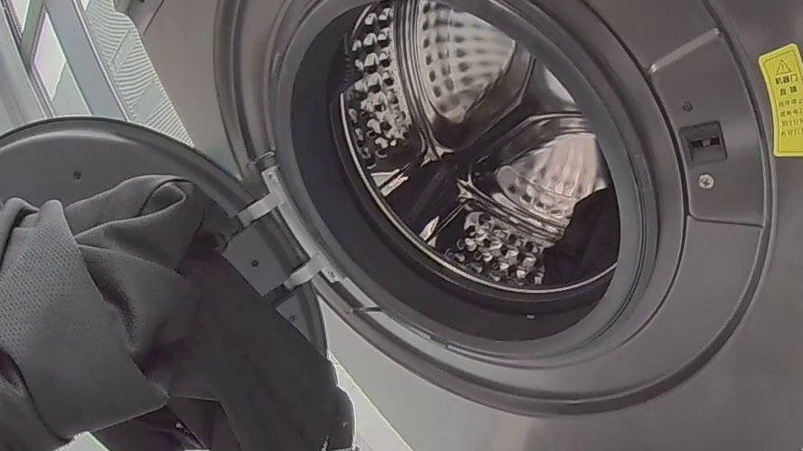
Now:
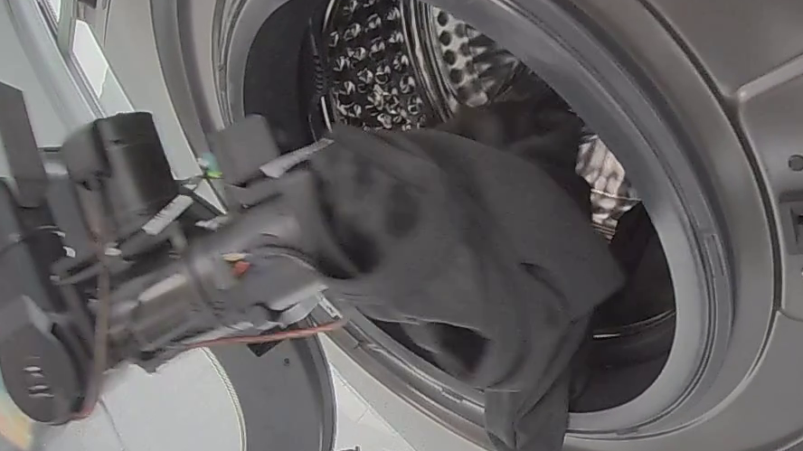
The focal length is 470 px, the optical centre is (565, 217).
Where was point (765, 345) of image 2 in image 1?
[681, 244]
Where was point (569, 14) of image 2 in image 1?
[554, 22]
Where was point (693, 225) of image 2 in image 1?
[627, 153]
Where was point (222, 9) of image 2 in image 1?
[284, 10]
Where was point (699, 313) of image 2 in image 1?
[635, 220]
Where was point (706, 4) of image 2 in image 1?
[631, 16]
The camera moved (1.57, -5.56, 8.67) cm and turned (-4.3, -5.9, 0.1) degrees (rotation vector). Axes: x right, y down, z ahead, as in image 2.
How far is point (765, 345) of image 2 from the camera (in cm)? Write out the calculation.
Same point in image 1: (681, 244)
Lens distortion: too large to triangulate
Depth ~ 17.6 cm
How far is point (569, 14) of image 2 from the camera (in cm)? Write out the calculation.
Same point in image 1: (554, 22)
Lens distortion: too large to triangulate
Depth ~ 12.9 cm
